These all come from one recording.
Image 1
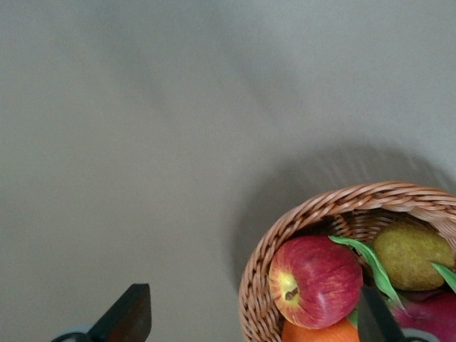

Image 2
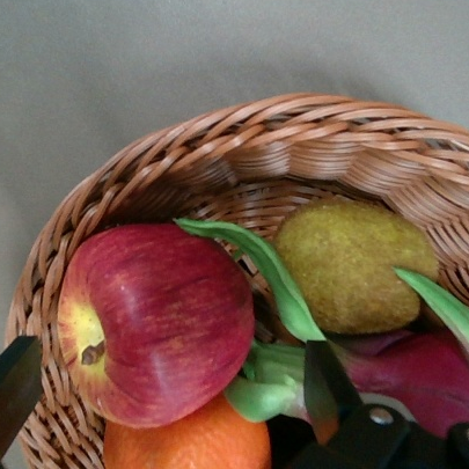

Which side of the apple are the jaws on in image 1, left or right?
Left
